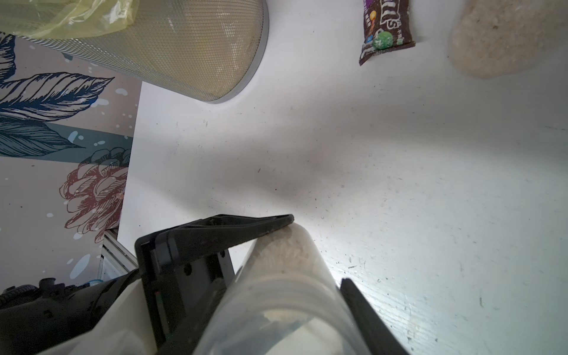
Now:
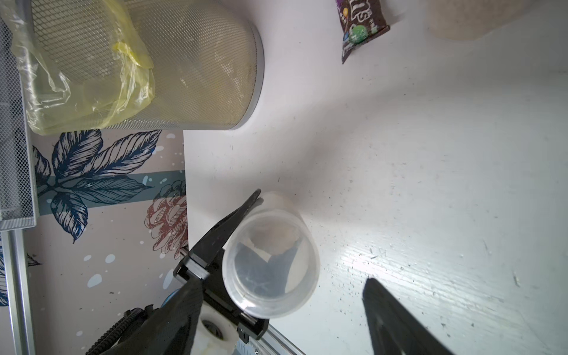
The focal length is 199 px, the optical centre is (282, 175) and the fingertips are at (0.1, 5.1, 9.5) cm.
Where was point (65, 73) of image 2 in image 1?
out of view
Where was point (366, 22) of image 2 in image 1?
[394, 31]
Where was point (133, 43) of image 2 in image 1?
out of view
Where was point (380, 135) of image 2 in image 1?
[382, 146]
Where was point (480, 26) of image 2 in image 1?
[498, 67]
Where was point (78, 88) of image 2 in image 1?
out of view
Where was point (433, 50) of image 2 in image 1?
[448, 78]
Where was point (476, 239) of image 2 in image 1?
[454, 260]
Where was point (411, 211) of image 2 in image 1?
[399, 225]
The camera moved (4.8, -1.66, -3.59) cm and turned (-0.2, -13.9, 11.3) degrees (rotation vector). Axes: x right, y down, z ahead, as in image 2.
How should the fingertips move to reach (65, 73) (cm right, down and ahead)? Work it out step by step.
In image 1: out of view, so can't triangulate
Estimated depth ~ 18.7 cm
Right of the camera ~ -20.4 cm
Down from the camera ~ -8.9 cm
From the fingertips = (right, down, depth) - fingertips = (-20.4, -8.9, 18.7) - (0.1, 5.1, 9.5) = (-20.5, -14.0, 9.2) cm
Between the fingers? no
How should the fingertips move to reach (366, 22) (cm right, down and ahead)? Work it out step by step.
In image 1: (394, 31)
Lens distortion: small
Without the rotation = (394, 31) rotated by (0.2, 13.9, -11.3) degrees = (430, -23)
Parallax in x = 430 - 366 = 64 px
Pixels from centre = 430 - 282 = 148 px
Depth = (focal length * move right - pixels from centre * move ahead) / parallax = (199 * 4.8 - 148 * (-3.59)) / 64 = (955.2 - (-531.32)) / 64 = 1486.52 / 64 = 23.2 cm
Right of the camera ~ 9.9 cm
Down from the camera ~ -16.6 cm
From the fingertips = (right, down, depth) - fingertips = (9.9, -16.6, 23.2) - (0.1, 5.1, 9.5) = (9.8, -21.7, 13.7) cm
Between the fingers? no
